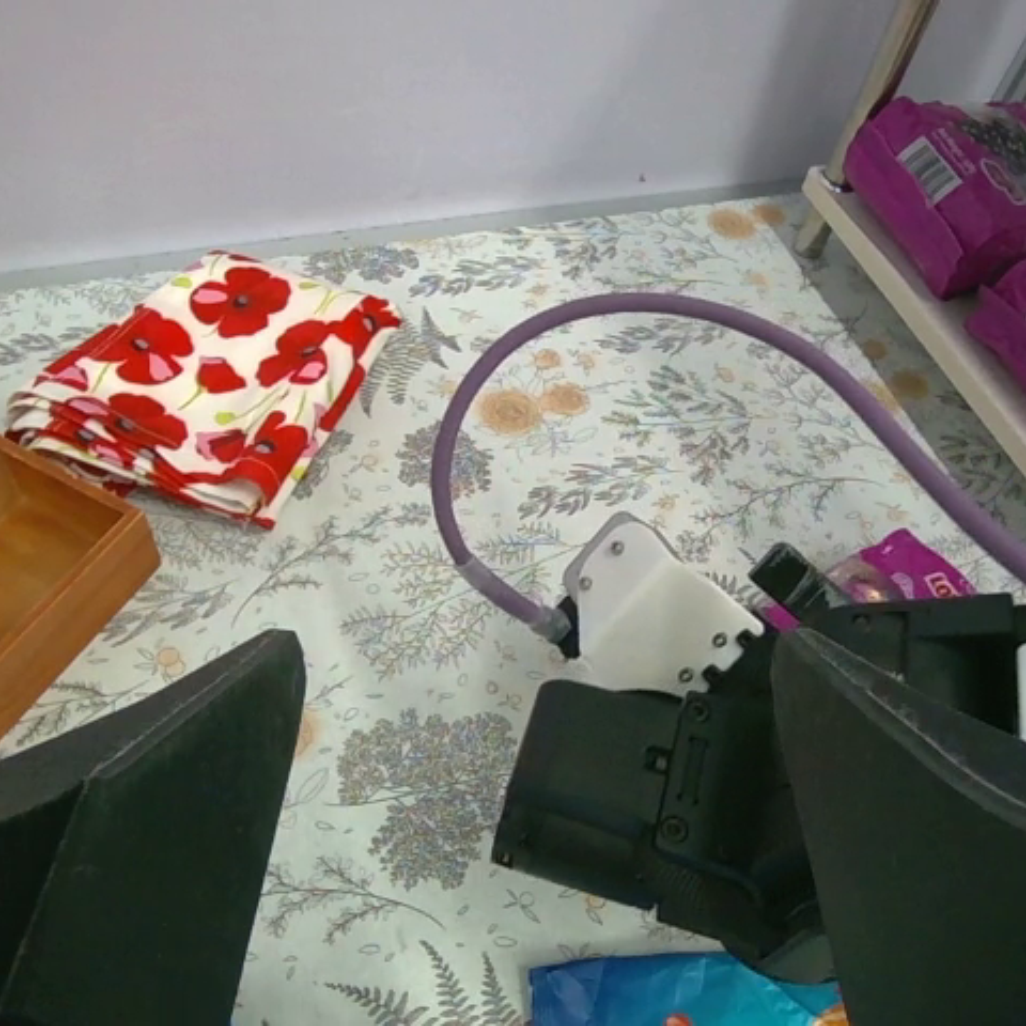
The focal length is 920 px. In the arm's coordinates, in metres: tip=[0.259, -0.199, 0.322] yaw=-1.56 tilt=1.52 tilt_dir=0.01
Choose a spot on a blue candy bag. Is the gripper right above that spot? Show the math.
Blue candy bag: at (655, 988)
Where the gripper would land: (434, 995)
Offset right in the picture ≈ 0.094 m
Offset up in the picture ≈ 0.004 m
Picture right, in the arm's axes = (cos(yaw), sin(yaw)) = (cos(-1.56), sin(-1.56)) = (0.011, -1.000)
Picture up, in the arm's axes = (-sin(yaw), cos(yaw)) = (1.000, 0.011)
Move = offset right · picture right + offset up · picture up = 0.094 · (0.011, -1.000) + 0.004 · (1.000, 0.011) = (0.005, -0.094) m
Target = tip + move = (0.259, -0.199) + (0.005, -0.094) = (0.264, -0.293) m
Distance to move = √(0.005² + (-0.094)²) = 0.094 m
Lined up (within 0.02 m)? 0.094 ≥ 0.02, so no
